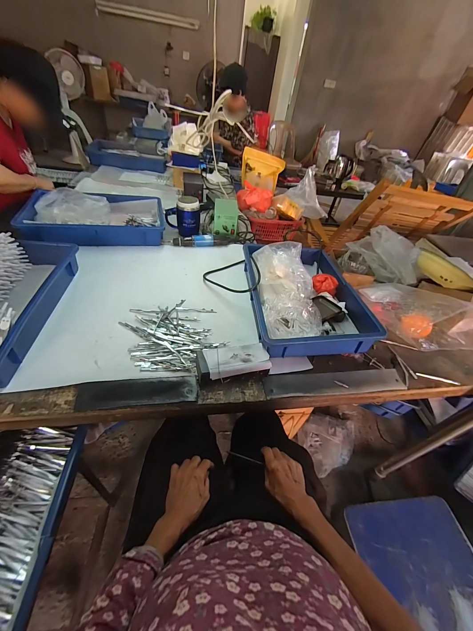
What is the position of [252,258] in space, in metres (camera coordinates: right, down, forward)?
(0.049, -0.177, 0.791)

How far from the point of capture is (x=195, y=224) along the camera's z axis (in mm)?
985

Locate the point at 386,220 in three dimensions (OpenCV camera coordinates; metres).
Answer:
(0.847, -0.539, 1.433)

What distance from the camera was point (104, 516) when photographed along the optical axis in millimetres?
840

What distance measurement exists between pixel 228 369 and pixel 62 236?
68.2cm

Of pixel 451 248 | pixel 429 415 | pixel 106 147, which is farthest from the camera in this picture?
pixel 106 147

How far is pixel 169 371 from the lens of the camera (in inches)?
21.07

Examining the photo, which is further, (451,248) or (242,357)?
(451,248)

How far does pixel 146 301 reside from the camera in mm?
697

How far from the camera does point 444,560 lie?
805mm

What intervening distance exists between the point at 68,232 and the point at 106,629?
0.88 meters

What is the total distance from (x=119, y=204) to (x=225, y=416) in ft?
3.39

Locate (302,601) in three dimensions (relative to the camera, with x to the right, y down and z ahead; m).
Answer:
(0.064, 0.278, 0.247)

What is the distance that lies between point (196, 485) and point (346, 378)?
389 millimetres

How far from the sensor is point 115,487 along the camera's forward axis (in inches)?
37.64

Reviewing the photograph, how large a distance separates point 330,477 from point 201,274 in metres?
1.00

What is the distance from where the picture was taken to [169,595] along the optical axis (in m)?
0.26

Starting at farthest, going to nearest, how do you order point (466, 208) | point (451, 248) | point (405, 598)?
point (451, 248)
point (466, 208)
point (405, 598)

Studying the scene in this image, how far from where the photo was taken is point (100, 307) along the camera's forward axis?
2.126 feet

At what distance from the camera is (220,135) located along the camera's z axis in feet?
7.85

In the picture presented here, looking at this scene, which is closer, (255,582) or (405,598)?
(255,582)

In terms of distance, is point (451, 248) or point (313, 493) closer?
point (313, 493)

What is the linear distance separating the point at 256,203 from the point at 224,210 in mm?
255
